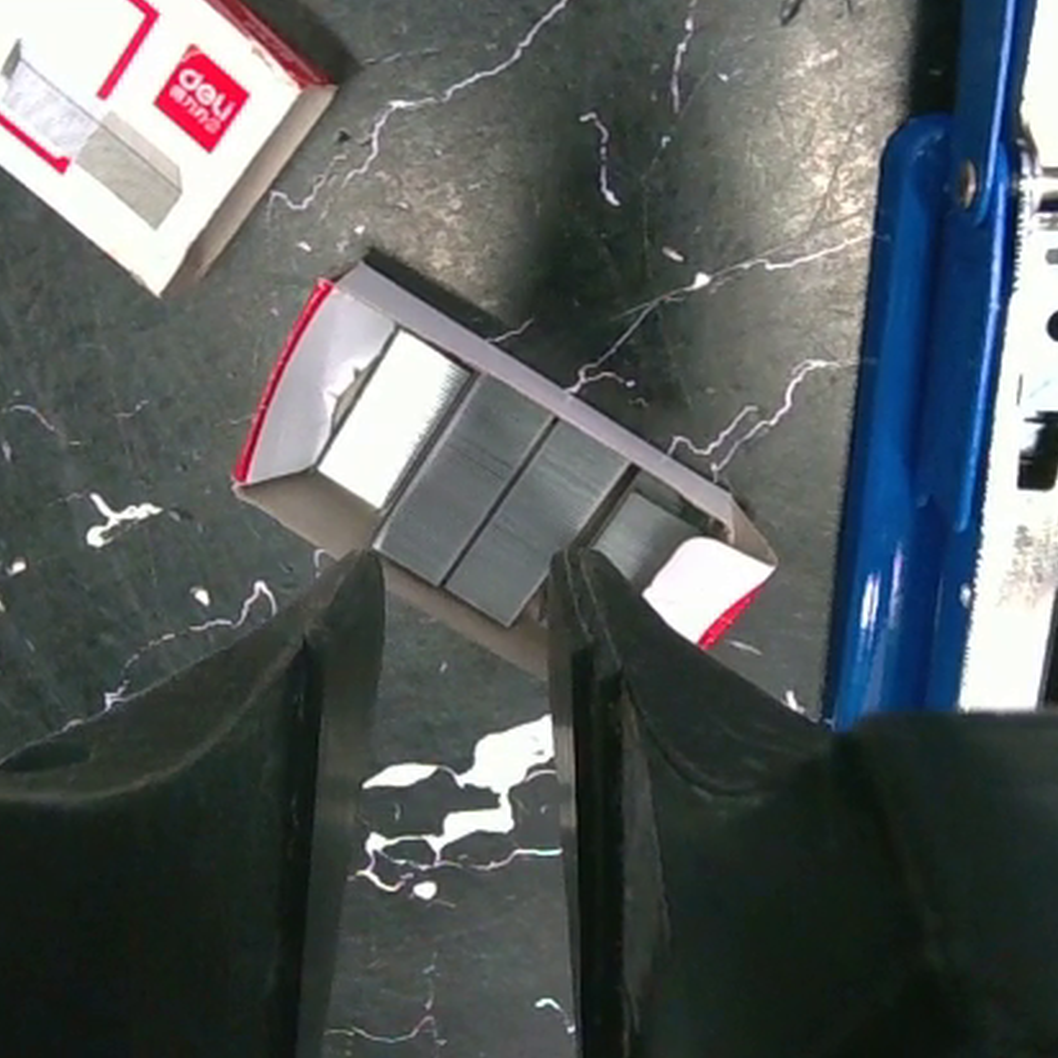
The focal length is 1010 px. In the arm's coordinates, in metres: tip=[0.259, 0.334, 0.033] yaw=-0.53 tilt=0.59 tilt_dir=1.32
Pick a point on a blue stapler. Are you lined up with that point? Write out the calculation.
Blue stapler: pixel (1036, 206)
Going straight down, the gripper lands at: (477, 544)
Offset right in the image ≈ 0.068 m
Offset up in the image ≈ 0.055 m
Image right, in the arm's axes = (cos(yaw), sin(yaw)) = (cos(-0.53), sin(-0.53)) = (0.863, -0.506)
Image up, in the arm's axes = (-sin(yaw), cos(yaw)) = (0.506, 0.863)
Move = offset right * image right + offset up * image up = 0.068 * (0.863, -0.506) + 0.055 * (0.506, 0.863) = (0.087, 0.013) m
Target = tip + move = (0.259, 0.334) + (0.087, 0.013) = (0.346, 0.347) m
Length of the move = sqrt(0.087^2 + 0.013^2) = 0.088 m
Lined up (within 0.02 m)? 0.088 >= 0.02, so no
